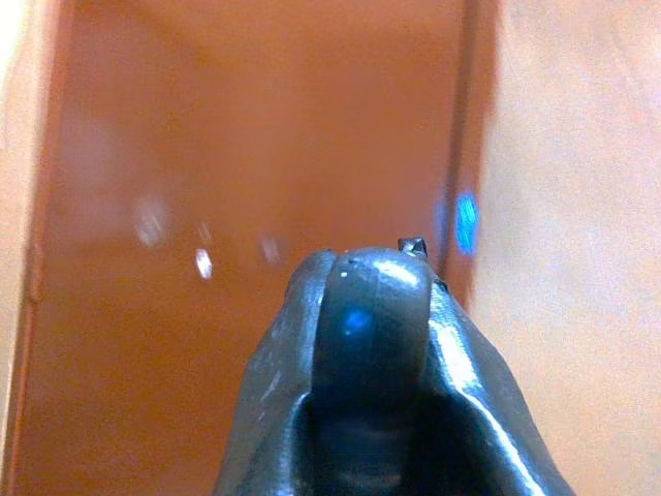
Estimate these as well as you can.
Input: Find the depth of the spot at (x=375, y=477). Measure in cm. Round it.
Output: 6 centimeters
Input: Give the depth of the spot at (x=272, y=376) relative to the camera. Measure in cm. Round it.
Output: 6 centimeters
Input: Work out how far the spot at (x=366, y=343) is from the camera's viewpoint. Measure in cm. Round it.
Output: 6 centimeters
Input: How far from the camera would you say the spot at (x=405, y=478) is? Measure in cm. Round it.
Output: 6 centimeters
